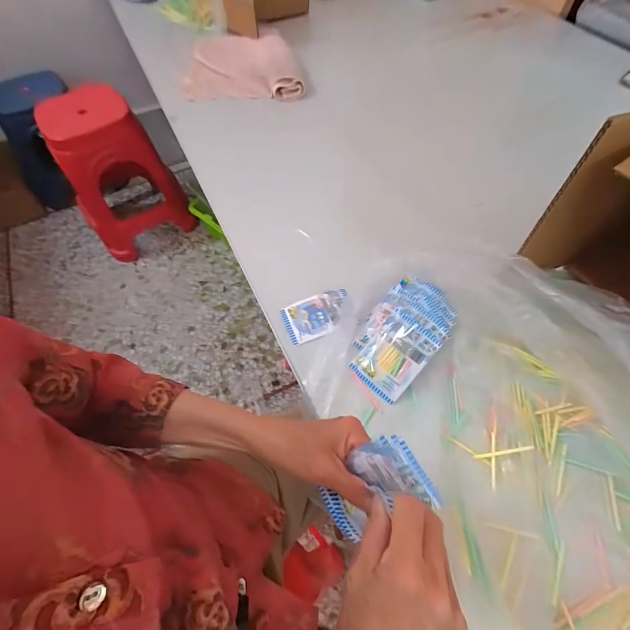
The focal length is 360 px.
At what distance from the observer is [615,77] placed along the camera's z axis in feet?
2.920

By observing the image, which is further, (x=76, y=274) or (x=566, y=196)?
(x=76, y=274)

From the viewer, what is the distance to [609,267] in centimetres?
55.4

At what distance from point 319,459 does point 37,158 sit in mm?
1668

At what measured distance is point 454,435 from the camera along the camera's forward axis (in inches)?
17.17

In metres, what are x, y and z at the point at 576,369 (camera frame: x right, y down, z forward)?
(0.274, 0.057, 0.373)

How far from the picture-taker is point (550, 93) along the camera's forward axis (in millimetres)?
963

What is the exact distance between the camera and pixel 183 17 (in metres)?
0.951

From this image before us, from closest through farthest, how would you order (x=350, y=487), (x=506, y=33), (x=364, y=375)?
(x=350, y=487) → (x=364, y=375) → (x=506, y=33)

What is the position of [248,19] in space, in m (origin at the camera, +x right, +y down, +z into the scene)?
(-0.156, -0.689, 0.832)

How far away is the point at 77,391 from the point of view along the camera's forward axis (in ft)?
1.014

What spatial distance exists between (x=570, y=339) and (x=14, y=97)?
1.683m

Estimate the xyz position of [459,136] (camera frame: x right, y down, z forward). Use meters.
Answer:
(0.431, -0.532, 1.064)

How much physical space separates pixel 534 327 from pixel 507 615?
281 mm

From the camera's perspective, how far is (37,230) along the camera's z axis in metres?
1.434

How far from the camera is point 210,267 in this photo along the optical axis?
1.353 metres

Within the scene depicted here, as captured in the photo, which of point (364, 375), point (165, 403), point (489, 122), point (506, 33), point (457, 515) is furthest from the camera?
point (489, 122)

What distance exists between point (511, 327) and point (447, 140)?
0.873 meters

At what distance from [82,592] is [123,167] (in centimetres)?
139.8

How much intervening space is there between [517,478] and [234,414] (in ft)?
1.080

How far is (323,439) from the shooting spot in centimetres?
32.0

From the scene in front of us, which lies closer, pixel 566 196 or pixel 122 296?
pixel 566 196
